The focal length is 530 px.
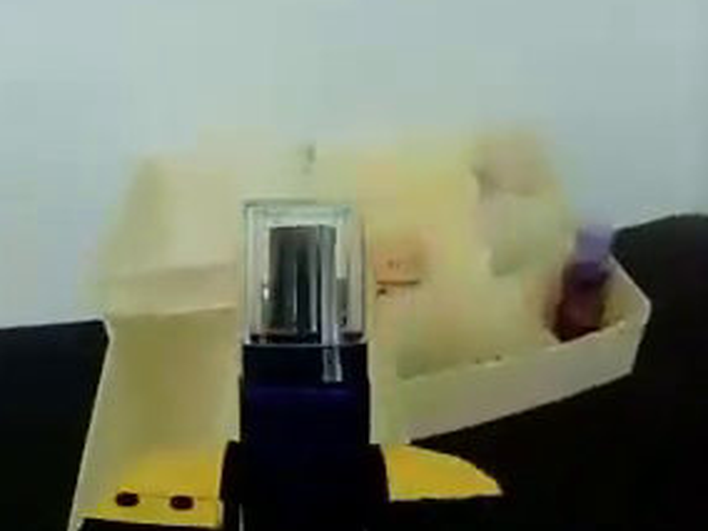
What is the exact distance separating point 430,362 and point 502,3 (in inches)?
12.77

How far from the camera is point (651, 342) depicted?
1.321ft

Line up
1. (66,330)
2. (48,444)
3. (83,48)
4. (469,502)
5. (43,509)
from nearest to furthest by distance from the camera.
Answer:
(469,502) < (43,509) < (48,444) < (83,48) < (66,330)

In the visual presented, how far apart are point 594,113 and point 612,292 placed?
0.243 m

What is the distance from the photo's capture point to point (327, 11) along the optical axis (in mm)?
390

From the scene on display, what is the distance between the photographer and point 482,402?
32.6 cm

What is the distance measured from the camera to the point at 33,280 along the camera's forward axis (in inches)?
16.15

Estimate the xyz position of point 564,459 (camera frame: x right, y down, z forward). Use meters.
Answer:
(0.136, 0.125, 0.302)

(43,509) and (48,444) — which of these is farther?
(48,444)

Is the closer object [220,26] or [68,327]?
[220,26]

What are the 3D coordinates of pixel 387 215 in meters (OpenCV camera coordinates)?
(0.025, -0.036, 0.385)

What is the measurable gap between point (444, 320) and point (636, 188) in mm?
391

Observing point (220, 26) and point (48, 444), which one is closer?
point (48, 444)

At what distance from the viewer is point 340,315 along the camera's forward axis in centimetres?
11.0

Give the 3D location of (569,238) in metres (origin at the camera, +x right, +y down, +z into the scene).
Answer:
(0.183, -0.019, 0.419)

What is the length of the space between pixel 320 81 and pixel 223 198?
15.1 centimetres

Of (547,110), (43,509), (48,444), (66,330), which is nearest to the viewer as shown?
(43,509)

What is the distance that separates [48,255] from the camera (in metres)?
0.405

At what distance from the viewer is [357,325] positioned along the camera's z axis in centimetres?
11.1

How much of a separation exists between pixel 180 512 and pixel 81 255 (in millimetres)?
394

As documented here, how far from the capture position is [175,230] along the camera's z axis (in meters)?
0.282

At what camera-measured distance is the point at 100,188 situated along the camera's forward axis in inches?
15.57

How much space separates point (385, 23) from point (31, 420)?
42.1 centimetres
